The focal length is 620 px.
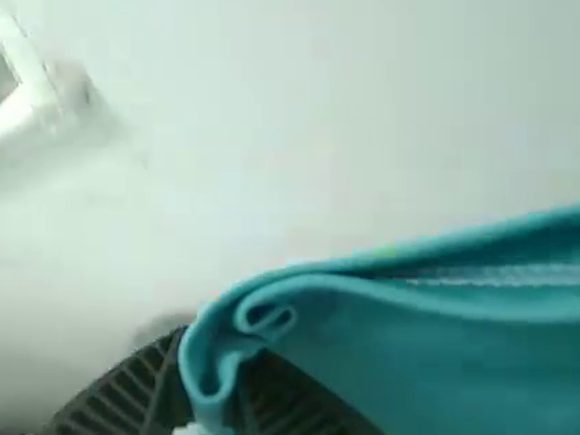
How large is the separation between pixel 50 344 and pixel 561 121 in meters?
0.612

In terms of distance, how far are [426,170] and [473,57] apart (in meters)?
0.098

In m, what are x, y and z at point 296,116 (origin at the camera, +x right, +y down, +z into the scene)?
(0.005, -0.080, 0.499)

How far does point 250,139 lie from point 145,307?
258 millimetres

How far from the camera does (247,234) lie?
0.586 metres

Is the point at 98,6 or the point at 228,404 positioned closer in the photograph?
the point at 228,404

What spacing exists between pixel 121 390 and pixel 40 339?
28.08 inches

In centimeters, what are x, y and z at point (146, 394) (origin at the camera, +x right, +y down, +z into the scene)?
(-2.5, 3.0, 10.4)

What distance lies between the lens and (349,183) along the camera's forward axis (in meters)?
0.531

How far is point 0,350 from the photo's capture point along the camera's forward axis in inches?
30.80

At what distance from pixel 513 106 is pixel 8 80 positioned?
426 millimetres

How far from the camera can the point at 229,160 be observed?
0.538 meters

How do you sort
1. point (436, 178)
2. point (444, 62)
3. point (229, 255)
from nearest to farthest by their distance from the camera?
1. point (444, 62)
2. point (436, 178)
3. point (229, 255)

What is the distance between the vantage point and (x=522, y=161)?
498 millimetres

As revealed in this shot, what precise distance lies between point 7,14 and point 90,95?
9.2 centimetres

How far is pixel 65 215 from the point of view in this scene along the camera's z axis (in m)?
0.622

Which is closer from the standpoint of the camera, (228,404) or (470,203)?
(228,404)

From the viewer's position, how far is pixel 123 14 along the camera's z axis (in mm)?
486

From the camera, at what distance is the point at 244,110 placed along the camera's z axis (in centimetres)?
50.8

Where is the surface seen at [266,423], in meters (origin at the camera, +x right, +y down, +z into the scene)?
(-0.004, 0.035, 0.103)

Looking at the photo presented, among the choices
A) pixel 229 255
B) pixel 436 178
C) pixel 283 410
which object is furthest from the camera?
pixel 229 255

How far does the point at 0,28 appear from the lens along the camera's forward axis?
51.6 centimetres

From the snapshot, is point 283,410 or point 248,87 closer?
point 283,410
